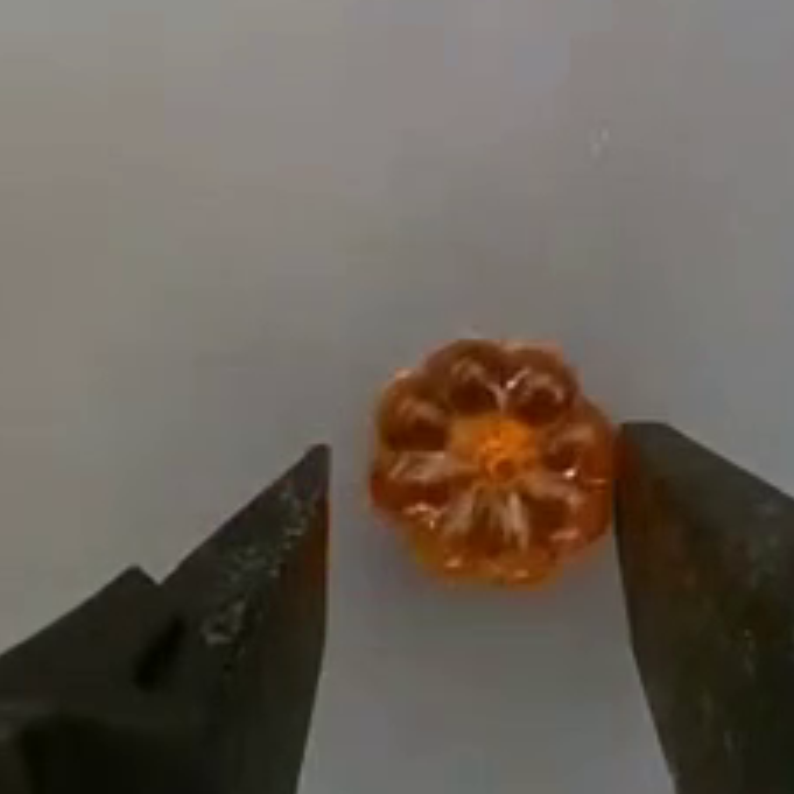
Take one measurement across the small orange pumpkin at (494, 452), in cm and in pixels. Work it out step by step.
Actual span ≈ 2.3 cm
Edge pixels: (481, 578), (506, 341)
Span in pixels = √((506 - 481)² + (578 - 341)²) = 238 px
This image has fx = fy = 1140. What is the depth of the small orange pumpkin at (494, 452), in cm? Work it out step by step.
Depth = focal length · actual span / span in pixels = 1140 · 2.3 / 238 = 11.0 cm
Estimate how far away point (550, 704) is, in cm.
10.9
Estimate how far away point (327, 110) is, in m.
0.116
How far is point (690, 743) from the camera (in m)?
0.086
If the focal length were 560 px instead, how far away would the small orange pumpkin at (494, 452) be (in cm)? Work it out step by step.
Depth = focal length · actual span / span in pixels = 560 · 2.3 / 238 = 5.4 cm
